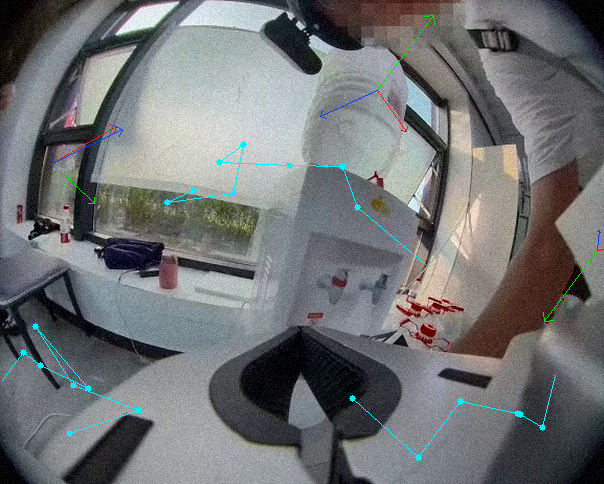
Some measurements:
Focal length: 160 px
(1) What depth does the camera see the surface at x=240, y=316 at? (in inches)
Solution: Roughly 21.5 inches
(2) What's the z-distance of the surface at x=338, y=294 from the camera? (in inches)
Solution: Roughly 9.6 inches
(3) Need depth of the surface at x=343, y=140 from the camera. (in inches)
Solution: Roughly 10.9 inches
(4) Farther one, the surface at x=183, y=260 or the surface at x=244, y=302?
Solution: The surface at x=183, y=260
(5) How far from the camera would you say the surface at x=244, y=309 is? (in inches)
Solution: Roughly 21.5 inches
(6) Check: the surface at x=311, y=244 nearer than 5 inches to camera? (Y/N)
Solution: N
